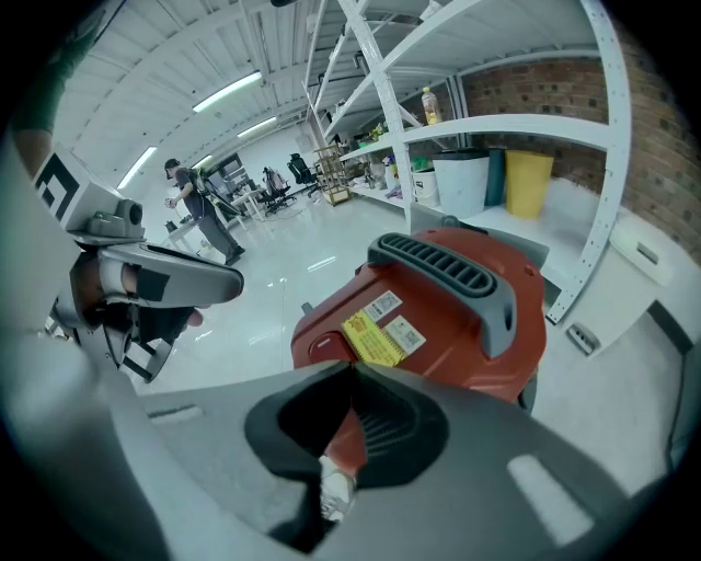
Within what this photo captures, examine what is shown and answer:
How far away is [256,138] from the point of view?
371.9 centimetres

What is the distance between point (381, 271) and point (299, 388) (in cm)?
12.9

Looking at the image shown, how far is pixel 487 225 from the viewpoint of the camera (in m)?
0.564

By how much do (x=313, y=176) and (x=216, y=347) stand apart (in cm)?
414.3

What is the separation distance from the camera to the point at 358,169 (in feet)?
6.997

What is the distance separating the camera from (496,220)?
56.3 cm

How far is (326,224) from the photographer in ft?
5.690

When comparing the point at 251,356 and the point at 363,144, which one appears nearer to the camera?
the point at 251,356

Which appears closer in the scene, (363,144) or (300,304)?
(300,304)

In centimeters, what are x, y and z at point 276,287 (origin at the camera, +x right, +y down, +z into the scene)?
(-51.7, 5.1, 106.7)

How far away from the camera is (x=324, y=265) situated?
1078mm

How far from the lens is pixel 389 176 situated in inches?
51.05

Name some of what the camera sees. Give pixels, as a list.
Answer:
- ceiling light strips (227, 92)

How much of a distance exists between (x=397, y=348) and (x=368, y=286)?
0.225ft

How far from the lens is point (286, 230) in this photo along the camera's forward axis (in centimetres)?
208.6

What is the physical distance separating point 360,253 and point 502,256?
0.954 metres

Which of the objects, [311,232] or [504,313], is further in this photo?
[311,232]

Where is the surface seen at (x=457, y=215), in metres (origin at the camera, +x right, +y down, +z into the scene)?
(0.488, -0.302, 0.663)
